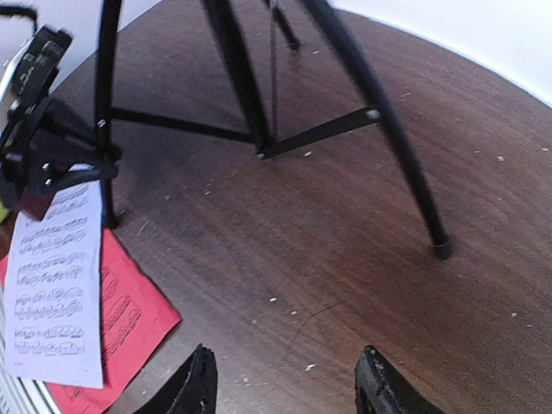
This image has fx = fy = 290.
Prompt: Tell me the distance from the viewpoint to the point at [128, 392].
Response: Approx. 221 millimetres.

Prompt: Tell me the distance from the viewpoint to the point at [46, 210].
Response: Approx. 330 millimetres.

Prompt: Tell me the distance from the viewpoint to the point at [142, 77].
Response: Approx. 421 millimetres.

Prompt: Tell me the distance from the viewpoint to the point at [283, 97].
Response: Approx. 344 millimetres.

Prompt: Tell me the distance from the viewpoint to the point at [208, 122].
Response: Approx. 346 millimetres.

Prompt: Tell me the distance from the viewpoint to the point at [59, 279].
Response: Approx. 283 millimetres.

